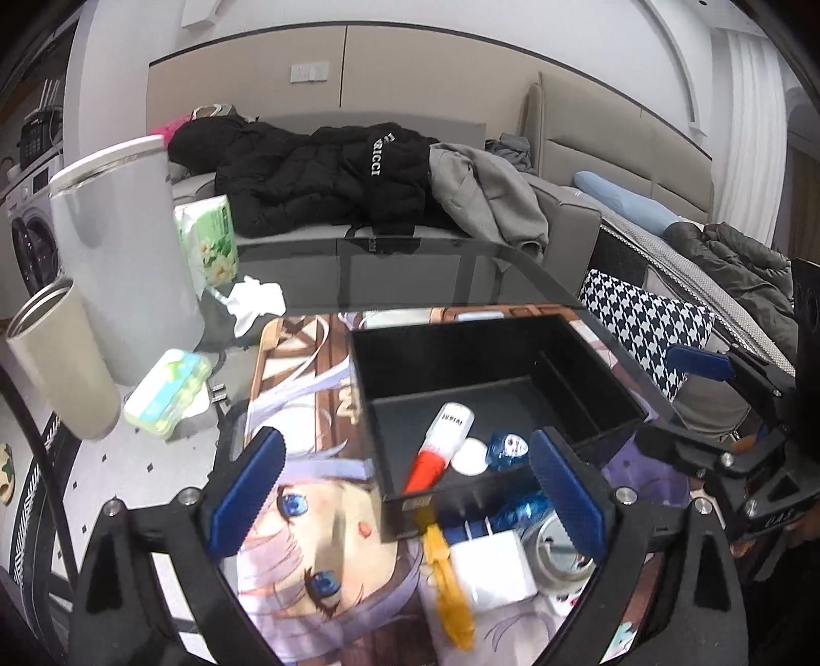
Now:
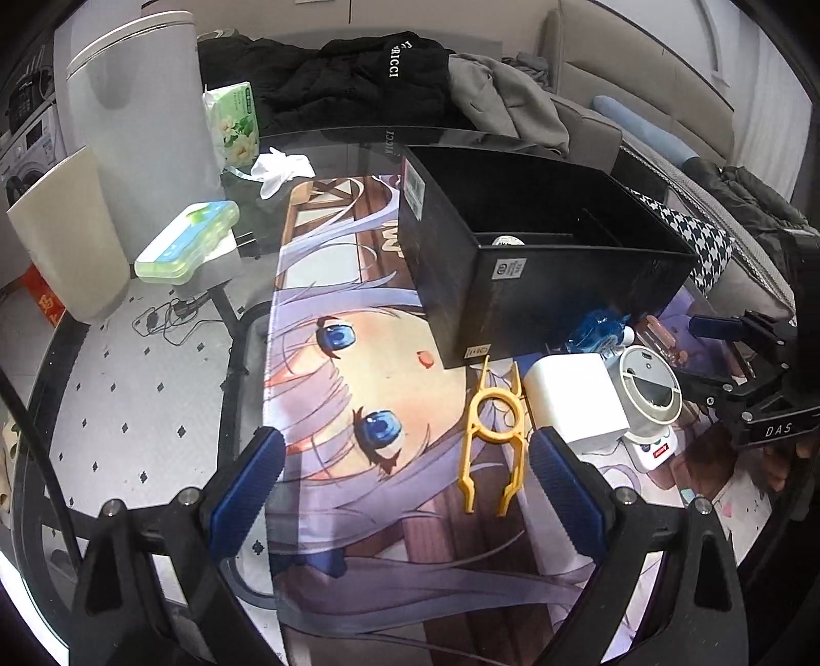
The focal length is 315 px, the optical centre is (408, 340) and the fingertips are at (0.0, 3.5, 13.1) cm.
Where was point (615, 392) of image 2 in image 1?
[528, 564]
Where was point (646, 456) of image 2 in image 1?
[561, 605]
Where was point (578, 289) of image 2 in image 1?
[507, 473]
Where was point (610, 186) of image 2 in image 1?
[566, 335]
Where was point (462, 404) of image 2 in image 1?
[391, 569]
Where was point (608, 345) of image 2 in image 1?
[531, 519]
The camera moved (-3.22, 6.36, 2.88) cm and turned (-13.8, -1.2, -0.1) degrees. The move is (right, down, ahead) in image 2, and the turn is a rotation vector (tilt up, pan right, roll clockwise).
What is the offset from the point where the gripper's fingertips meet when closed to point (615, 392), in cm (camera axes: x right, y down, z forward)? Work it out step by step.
Same point in image 1: (528, 564)
Lens distortion: too large to triangulate
Depth by eye ≈ 12.7 cm
Right of the camera ≈ 10.0 cm
Down from the camera ≈ 2.5 cm
From the fingertips = (right, down, depth) − fingertips = (10.0, 2.5, 12.7) − (0.0, 3.5, 13.1) = (10.0, -1.0, -0.4) cm
Would the fingertips close on that exact spot? no
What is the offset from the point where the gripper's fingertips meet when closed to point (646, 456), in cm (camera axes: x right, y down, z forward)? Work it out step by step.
Same point in image 1: (561, 605)
Lens distortion: too large to triangulate
Depth by eye ≈ 12.3 cm
Right of the camera ≈ 12.6 cm
Down from the camera ≈ 6.1 cm
From the fingertips = (right, down, depth) − fingertips = (12.6, 6.1, 12.3) − (0.0, 3.5, 13.1) = (12.6, 2.6, -0.8) cm
Would the fingertips close on that exact spot? no
